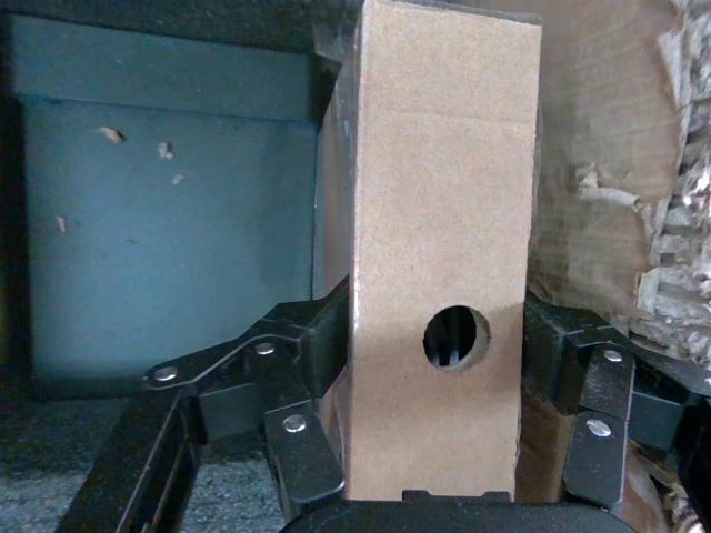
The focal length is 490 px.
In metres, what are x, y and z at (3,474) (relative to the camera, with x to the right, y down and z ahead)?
(-0.152, 0.091, 0.224)

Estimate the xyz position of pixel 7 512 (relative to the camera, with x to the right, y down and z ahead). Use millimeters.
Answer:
(-148, 105, 221)

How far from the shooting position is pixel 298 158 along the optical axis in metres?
0.328

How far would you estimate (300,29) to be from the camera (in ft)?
0.857

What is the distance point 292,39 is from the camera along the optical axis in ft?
0.902

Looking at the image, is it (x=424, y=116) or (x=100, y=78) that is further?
(x=100, y=78)

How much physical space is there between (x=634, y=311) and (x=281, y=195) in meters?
0.248

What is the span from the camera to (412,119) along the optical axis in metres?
0.129

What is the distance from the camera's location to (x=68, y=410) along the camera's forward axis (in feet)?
0.953

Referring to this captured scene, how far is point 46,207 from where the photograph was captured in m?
0.308

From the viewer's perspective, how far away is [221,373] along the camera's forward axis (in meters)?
0.110

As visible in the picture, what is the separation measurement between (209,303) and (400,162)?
236mm

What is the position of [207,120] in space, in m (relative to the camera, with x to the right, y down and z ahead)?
(-0.092, -0.092, 0.315)

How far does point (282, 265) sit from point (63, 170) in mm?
140

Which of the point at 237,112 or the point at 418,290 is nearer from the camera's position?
the point at 418,290

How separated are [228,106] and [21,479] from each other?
21.9 cm

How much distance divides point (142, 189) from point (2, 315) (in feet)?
0.441

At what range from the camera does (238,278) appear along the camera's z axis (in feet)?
1.095

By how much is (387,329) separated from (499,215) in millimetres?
44

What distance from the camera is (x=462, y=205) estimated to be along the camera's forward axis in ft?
0.432
